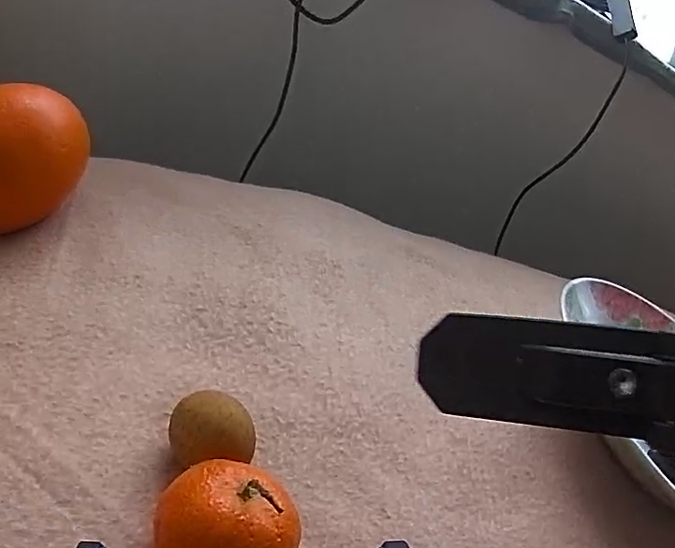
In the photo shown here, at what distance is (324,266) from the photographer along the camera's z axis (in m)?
0.267

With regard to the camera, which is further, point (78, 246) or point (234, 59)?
point (234, 59)

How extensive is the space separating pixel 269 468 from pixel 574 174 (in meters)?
0.447

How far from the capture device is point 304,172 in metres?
0.459

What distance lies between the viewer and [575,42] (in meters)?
0.439

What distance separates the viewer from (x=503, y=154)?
1.584ft

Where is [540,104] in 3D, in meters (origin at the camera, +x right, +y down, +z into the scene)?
(0.176, -0.152, 0.463)

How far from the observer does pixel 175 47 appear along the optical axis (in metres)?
0.387

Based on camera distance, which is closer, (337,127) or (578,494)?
(578,494)

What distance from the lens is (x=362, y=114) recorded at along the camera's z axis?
0.441m

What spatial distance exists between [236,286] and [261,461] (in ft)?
0.278

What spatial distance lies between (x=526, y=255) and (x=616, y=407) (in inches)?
19.13

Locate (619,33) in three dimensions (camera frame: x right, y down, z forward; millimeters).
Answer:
(248, -221, 430)

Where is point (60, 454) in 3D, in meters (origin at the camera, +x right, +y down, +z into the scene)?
(-0.076, 0.048, 0.140)

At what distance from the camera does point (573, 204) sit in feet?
1.722

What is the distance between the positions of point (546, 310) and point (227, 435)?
242 mm

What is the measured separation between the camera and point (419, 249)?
328 millimetres

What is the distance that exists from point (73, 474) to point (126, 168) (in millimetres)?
192

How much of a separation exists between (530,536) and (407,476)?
52mm

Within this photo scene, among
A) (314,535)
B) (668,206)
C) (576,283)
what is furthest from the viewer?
(668,206)

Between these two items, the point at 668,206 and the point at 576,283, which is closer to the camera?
the point at 576,283

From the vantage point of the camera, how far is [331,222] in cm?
30.7

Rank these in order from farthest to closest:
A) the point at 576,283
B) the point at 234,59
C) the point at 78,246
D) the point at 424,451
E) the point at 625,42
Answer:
the point at 625,42 → the point at 234,59 → the point at 576,283 → the point at 78,246 → the point at 424,451
